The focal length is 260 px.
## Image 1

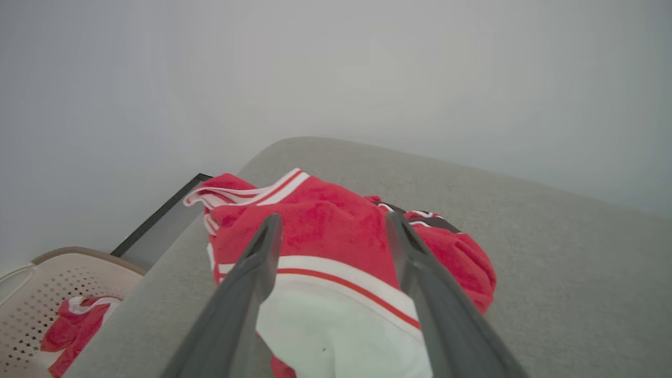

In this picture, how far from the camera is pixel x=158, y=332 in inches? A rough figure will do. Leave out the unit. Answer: 8
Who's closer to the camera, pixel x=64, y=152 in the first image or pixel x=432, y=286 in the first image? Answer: pixel x=432, y=286 in the first image
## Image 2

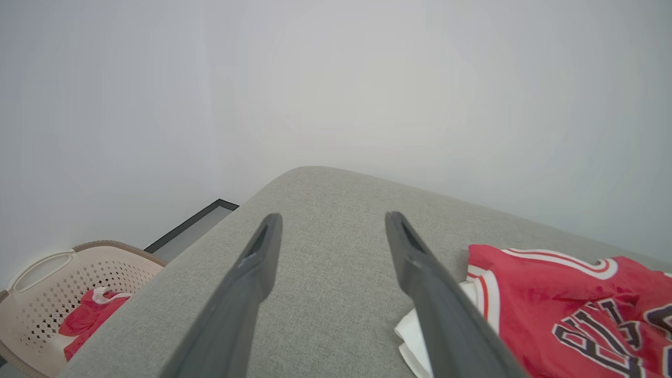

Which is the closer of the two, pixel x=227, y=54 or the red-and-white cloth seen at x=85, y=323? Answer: red-and-white cloth seen at x=85, y=323
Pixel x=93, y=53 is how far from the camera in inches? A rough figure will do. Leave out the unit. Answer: 17
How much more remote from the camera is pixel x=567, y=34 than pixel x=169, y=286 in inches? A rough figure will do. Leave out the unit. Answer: 6
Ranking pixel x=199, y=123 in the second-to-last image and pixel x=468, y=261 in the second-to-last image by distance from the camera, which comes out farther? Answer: pixel x=199, y=123 in the second-to-last image
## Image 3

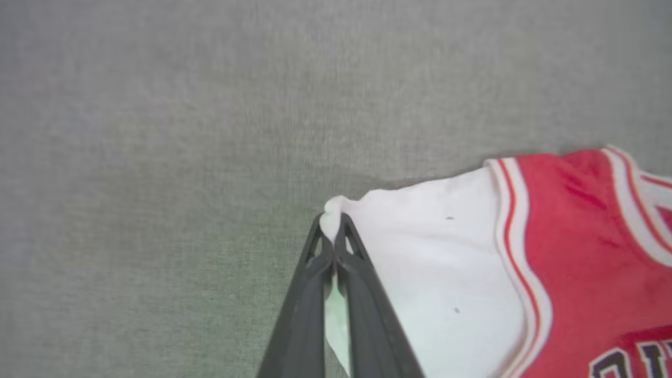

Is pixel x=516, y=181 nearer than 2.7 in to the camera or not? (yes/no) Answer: no
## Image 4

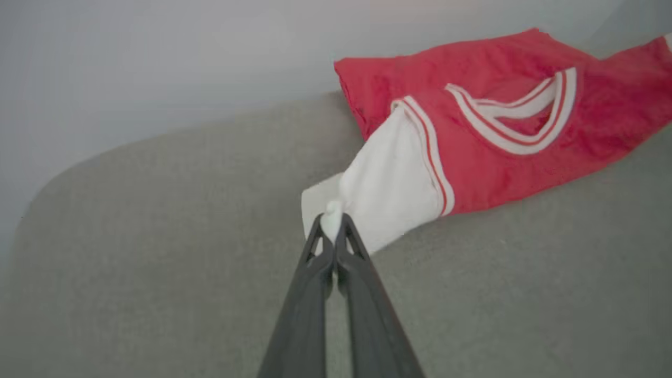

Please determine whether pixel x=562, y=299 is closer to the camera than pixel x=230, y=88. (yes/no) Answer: yes
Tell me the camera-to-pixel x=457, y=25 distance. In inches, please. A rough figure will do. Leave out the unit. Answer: 14
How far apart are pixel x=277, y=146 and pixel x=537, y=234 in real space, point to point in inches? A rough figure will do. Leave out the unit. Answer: 10
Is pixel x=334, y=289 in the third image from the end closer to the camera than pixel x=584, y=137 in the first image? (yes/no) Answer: yes
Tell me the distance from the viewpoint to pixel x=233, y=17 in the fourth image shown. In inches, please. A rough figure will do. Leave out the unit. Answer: 11
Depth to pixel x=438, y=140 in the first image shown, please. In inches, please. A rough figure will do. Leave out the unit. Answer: 20
